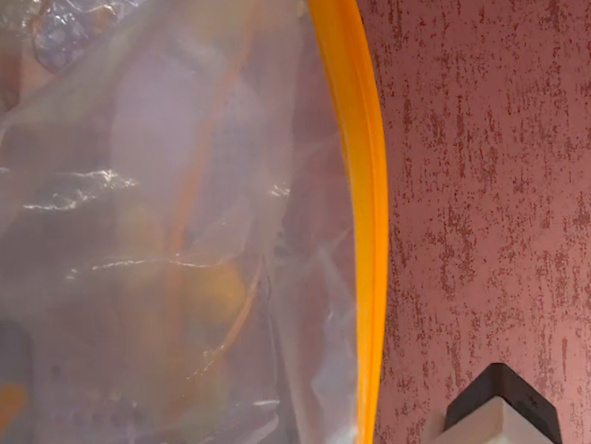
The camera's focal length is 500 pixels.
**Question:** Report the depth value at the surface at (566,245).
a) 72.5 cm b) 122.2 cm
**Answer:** a)

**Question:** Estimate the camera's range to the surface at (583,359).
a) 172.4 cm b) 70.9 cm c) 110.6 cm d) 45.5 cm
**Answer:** b)

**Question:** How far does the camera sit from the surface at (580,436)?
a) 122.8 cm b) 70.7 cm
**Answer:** b)

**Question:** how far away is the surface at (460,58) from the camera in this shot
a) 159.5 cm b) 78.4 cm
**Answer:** b)

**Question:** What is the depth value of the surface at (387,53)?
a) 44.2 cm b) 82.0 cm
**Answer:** b)

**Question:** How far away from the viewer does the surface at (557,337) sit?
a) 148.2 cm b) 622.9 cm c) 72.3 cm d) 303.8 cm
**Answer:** c)

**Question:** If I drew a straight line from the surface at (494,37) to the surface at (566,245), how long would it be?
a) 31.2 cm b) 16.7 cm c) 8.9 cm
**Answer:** a)

